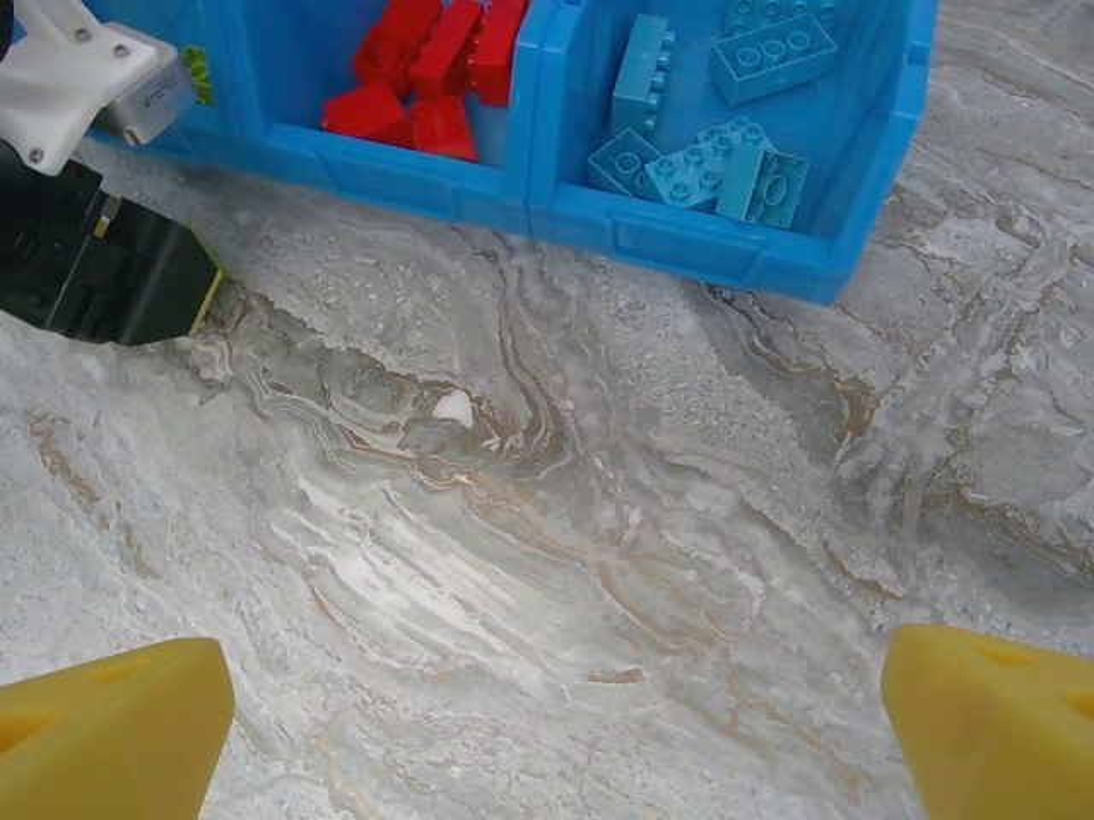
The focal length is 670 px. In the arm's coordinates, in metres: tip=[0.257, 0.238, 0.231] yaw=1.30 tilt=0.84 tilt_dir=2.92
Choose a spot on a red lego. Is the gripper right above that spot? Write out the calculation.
Red lego: at (441, 128)
Spot straight below the gripper: (587, 682)
Gap right in the picture ≈ -0.070 m
Gap up in the picture ≈ 0.288 m
Picture right, in the arm's axes = (cos(yaw), sin(yaw)) = (cos(1.30), sin(1.30)) = (0.267, 0.964)
Picture up, in the arm's axes = (-sin(yaw), cos(yaw)) = (-0.964, 0.267)
Move = gap right * picture right + gap up * picture up = -0.070 * (0.267, 0.964) + 0.288 * (-0.964, 0.267) = (-0.296, 0.009) m
Target = tip + move = (0.257, 0.238) + (-0.296, 0.009) = (-0.039, 0.247) m
Length of the move = sqrt((-0.296)^2 + 0.009^2) = 0.296 m
Lined up (within 0.02 m)? 0.296 >= 0.02, so no
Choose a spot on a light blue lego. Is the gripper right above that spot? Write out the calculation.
Light blue lego: at (643, 72)
Spot straight below the gripper: (587, 682)
Gap right in the picture ≈ 0.045 m
Gap up in the picture ≈ 0.310 m
Picture right, in the arm's axes = (cos(yaw), sin(yaw)) = (cos(1.30), sin(1.30)) = (0.267, 0.964)
Picture up, in the arm's axes = (-sin(yaw), cos(yaw)) = (-0.964, 0.267)
Move = gap right * picture right + gap up * picture up = 0.045 * (0.267, 0.964) + 0.310 * (-0.964, 0.267) = (-0.287, 0.126) m
Target = tip + move = (0.257, 0.238) + (-0.287, 0.126) = (-0.030, 0.364) m
Length of the move = sqrt((-0.287)^2 + 0.126^2) = 0.313 m
Lined up (within 0.02 m)? 0.313 >= 0.02, so no
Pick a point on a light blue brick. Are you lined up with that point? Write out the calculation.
Light blue brick: at (761, 180)
Spot straight below the gripper: (587, 682)
Gap right in the picture ≈ 0.088 m
Gap up in the picture ≈ 0.206 m
Picture right, in the arm's axes = (cos(yaw), sin(yaw)) = (cos(1.30), sin(1.30)) = (0.267, 0.964)
Picture up, in the arm's axes = (-sin(yaw), cos(yaw)) = (-0.964, 0.267)
Move = gap right * picture right + gap up * picture up = 0.088 * (0.267, 0.964) + 0.206 * (-0.964, 0.267) = (-0.175, 0.140) m
Target = tip + move = (0.257, 0.238) + (-0.175, 0.140) = (0.082, 0.378) m
Length of the move = sqrt((-0.175)^2 + 0.140^2) = 0.224 m
Lined up (within 0.02 m)? 0.224 >= 0.02, so no
